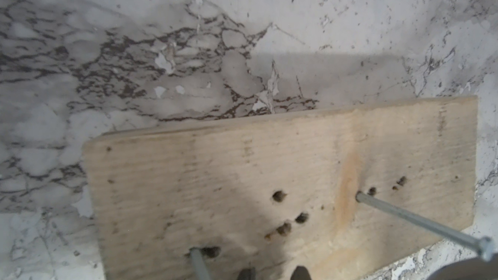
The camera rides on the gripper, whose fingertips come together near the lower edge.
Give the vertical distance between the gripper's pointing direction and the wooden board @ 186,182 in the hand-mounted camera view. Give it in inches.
1.6 up
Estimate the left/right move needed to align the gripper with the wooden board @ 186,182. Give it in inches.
1.0 left
